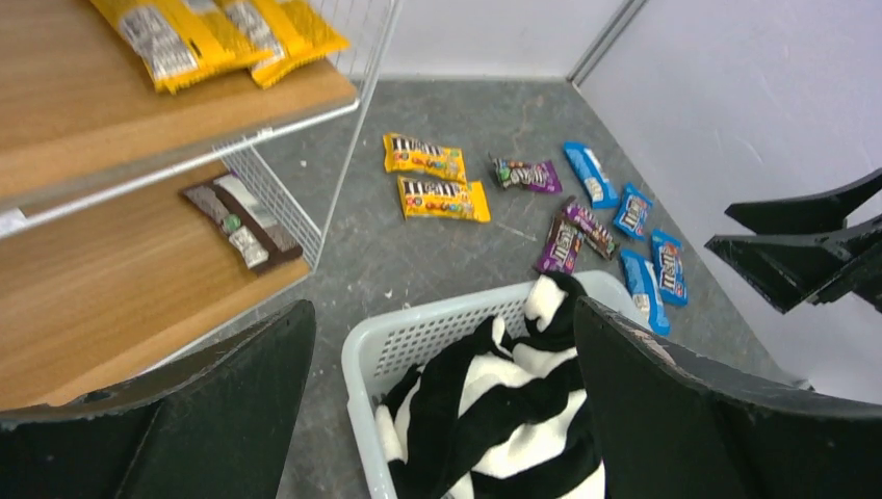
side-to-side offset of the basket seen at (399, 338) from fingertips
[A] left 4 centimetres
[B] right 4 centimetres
[A] left 4 centimetres
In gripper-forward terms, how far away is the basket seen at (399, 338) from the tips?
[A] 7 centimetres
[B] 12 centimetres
[B] 12 centimetres
